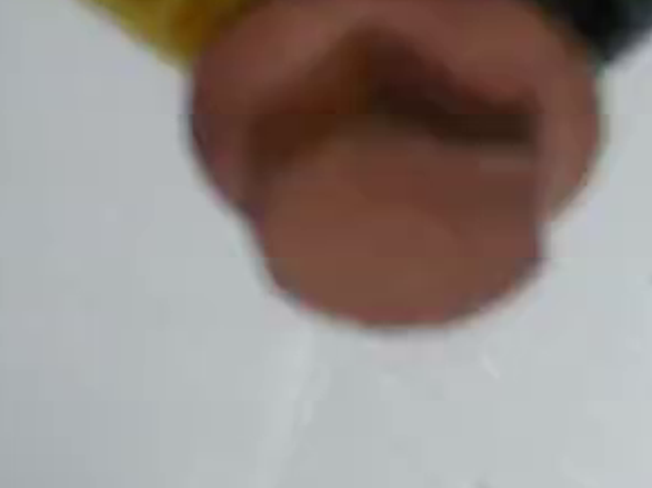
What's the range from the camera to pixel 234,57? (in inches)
2.8

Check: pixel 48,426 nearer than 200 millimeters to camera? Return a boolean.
False

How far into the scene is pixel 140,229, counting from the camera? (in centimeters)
23.5

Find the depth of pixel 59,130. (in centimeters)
23.3

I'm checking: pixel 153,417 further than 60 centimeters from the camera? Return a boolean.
False

